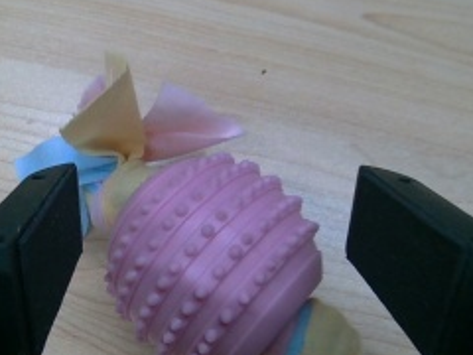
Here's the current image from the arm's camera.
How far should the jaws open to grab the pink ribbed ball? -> Maybe 4.5 cm.
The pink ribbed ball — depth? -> The camera is 9.7 cm from the pink ribbed ball.
